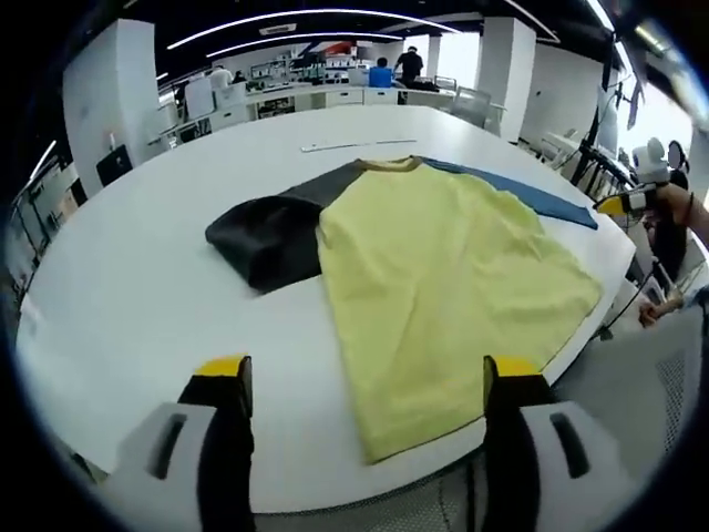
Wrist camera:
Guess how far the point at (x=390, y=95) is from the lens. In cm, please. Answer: 208.7 centimeters.
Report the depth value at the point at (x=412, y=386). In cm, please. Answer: It's about 15.6 centimeters away.
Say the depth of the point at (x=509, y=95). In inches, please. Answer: I'd say 108.6 inches.
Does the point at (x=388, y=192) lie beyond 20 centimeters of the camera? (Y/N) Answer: Y
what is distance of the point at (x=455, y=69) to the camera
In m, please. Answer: Close to 3.827 meters.
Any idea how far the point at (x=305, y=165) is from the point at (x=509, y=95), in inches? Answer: I'd say 175.9 inches.
